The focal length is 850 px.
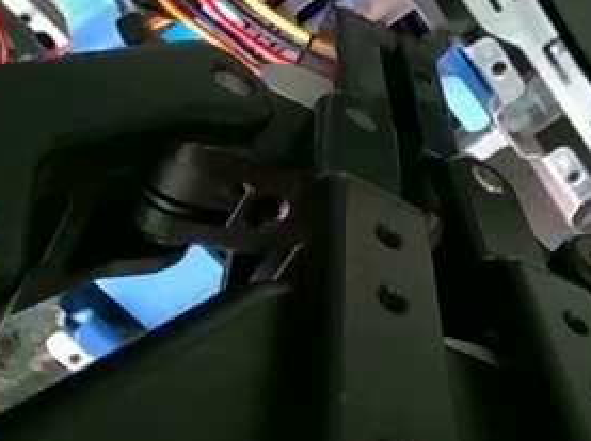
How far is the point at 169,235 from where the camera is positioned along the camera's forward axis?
109 mm

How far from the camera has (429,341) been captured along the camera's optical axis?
3.21 inches

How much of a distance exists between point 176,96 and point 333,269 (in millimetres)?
34

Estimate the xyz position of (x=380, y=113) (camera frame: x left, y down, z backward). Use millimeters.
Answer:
(-13, -16, -128)

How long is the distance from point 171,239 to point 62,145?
26 millimetres

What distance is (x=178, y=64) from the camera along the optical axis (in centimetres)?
11.0

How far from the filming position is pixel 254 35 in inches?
6.42

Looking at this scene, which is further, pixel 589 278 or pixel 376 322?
pixel 589 278

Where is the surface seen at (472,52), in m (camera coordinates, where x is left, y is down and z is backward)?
(-0.038, -0.036, -0.177)

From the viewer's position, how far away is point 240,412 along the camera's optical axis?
0.074 meters

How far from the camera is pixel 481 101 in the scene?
0.592 ft

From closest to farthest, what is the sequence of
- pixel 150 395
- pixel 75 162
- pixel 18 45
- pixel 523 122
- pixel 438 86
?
1. pixel 150 395
2. pixel 75 162
3. pixel 438 86
4. pixel 523 122
5. pixel 18 45

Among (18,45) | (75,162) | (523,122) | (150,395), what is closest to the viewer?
(150,395)

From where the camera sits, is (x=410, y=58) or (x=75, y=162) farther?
(x=410, y=58)

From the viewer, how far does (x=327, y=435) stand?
0.067 metres

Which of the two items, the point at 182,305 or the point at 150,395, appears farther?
the point at 182,305

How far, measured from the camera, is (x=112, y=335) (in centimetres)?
21.0

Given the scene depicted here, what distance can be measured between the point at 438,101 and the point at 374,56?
0.045 ft

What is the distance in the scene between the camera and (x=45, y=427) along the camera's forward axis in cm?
6.5

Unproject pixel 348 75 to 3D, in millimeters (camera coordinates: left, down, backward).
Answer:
(-9, -24, -137)

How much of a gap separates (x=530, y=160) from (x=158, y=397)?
0.472 feet
